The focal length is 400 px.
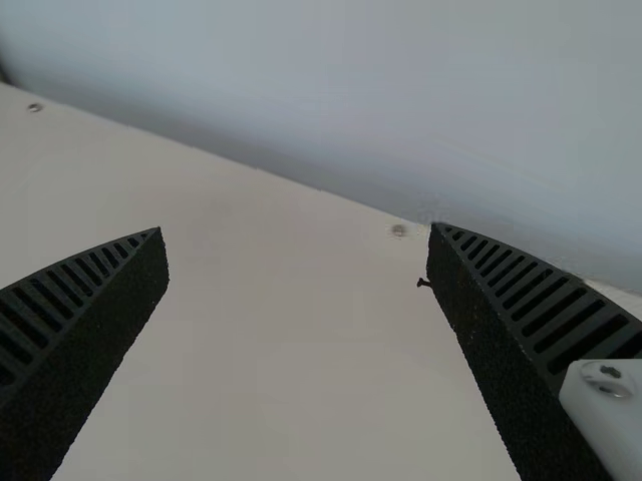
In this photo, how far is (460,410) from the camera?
311 millimetres

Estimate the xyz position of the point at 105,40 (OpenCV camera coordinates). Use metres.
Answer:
(-0.236, -0.218, 0.425)

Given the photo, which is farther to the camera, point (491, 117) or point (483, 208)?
point (483, 208)

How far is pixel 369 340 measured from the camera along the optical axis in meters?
0.34

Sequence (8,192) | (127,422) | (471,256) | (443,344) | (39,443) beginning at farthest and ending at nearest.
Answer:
(8,192)
(443,344)
(127,422)
(471,256)
(39,443)

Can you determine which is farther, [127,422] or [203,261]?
[203,261]

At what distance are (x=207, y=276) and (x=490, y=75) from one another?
300 millimetres

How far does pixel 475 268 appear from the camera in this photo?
9.8 centimetres

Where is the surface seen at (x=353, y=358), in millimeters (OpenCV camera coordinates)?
(26, 99, 328)

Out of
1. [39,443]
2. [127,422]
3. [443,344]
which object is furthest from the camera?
[443,344]

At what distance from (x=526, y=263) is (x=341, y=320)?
0.868ft

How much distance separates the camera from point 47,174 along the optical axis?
16.15 inches

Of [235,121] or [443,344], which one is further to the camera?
[235,121]

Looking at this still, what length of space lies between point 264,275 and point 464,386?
197mm

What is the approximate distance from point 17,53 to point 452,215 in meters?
0.56

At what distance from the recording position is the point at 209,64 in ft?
1.33

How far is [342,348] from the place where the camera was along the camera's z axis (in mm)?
332

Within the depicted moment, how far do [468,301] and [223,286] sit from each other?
0.29m

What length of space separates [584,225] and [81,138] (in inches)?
21.88

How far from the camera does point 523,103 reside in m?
0.33

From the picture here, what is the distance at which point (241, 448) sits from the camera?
0.926 ft

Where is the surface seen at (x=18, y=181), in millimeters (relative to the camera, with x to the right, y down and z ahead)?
(-312, -60, 401)

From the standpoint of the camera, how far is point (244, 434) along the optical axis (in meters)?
0.29
